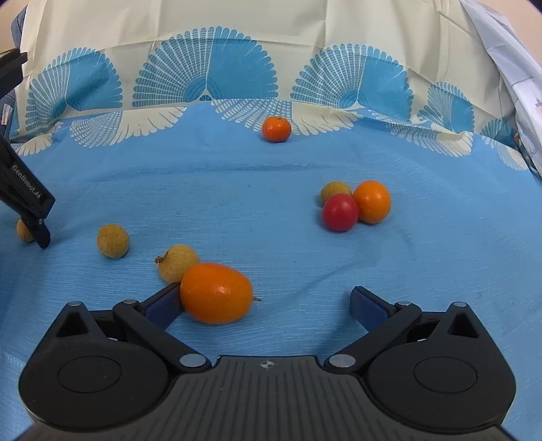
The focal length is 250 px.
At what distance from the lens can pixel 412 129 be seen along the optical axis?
396 mm

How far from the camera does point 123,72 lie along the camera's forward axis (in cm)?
34.6

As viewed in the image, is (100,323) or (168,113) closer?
(100,323)

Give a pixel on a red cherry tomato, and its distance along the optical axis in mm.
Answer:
(339, 212), 195 mm

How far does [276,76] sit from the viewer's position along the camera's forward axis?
407 millimetres

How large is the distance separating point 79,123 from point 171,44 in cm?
22.6

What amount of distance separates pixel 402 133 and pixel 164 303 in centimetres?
46.1

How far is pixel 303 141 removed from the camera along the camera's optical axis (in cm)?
31.9

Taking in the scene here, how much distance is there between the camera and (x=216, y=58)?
37.5 centimetres

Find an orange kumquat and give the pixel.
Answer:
(217, 293)

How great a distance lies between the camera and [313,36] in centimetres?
37.3

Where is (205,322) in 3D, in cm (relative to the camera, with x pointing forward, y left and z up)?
(12.7, 3.4, -5.1)

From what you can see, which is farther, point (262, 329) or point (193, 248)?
point (193, 248)

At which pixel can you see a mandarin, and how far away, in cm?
[276,129], 30.6 cm

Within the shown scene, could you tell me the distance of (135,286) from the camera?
147mm

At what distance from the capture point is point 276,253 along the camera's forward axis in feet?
0.581

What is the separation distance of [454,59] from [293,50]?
429mm

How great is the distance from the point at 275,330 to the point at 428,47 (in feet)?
2.073

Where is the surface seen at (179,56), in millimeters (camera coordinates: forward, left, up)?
(358, 158, 304)

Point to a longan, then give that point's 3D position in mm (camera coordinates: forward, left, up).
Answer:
[334, 190], at (216, -57, 32)

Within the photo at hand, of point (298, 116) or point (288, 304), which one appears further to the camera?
point (298, 116)
